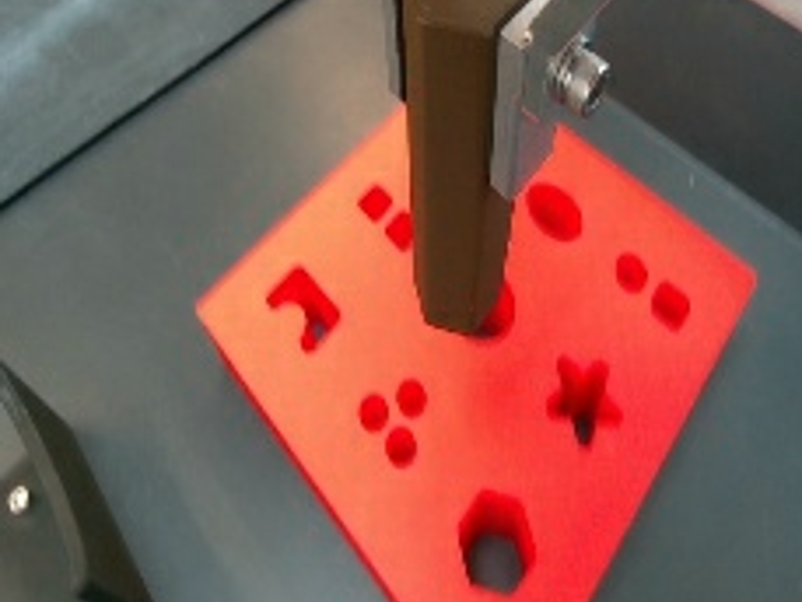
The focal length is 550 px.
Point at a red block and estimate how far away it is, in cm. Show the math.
Location: (544, 439)
Endpoints: (341, 519), (661, 200)
Apparent span = √((661 − 341)² + (519 − 200)²) = 452 px
Real span ≈ 22.7 cm
Depth = focal length × real span ÷ apparent span = 550 × 22.7 ÷ 452 = 27.6 cm
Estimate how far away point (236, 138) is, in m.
0.44
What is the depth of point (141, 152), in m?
0.44
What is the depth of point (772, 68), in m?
0.35
